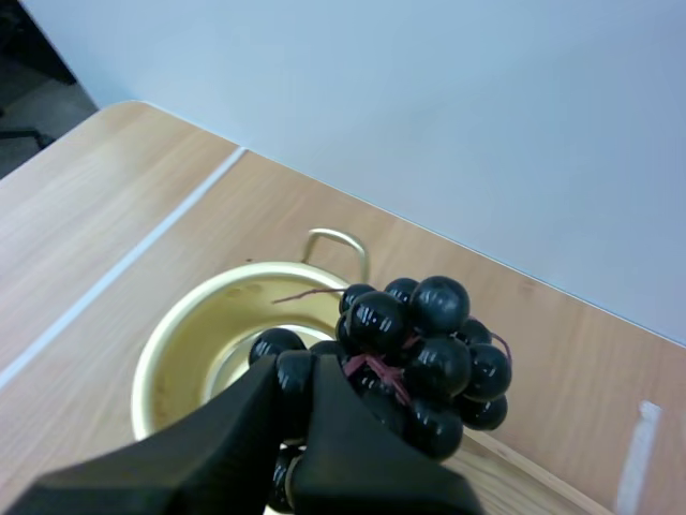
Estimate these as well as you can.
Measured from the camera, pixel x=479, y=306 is 0.35 meters away.
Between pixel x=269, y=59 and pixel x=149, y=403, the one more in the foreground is pixel x=149, y=403.
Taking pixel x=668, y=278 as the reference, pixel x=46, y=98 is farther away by 1.57 meters.
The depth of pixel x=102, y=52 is 0.50 meters.
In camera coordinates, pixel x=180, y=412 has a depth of 0.29 meters.
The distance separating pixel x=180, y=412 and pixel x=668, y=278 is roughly 0.35 meters.
